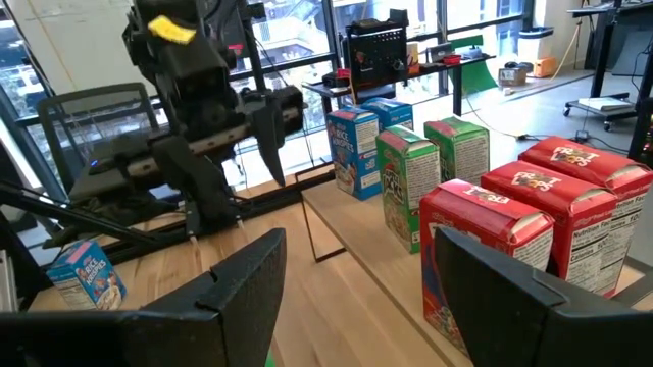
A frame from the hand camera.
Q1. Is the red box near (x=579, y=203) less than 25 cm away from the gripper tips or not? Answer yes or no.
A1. Yes

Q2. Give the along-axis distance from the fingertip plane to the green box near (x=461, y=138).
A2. 23.4 cm

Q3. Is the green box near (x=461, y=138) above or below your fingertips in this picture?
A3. Above

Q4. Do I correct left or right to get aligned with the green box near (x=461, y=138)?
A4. Right

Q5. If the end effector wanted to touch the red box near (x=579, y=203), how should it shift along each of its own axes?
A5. Right: 13.9 cm; down: 2.6 cm; forward: 8.8 cm

